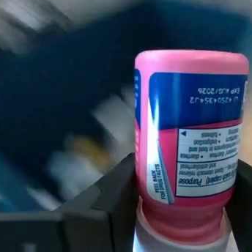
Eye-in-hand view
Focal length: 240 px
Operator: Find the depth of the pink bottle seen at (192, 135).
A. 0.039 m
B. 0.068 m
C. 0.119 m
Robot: B.
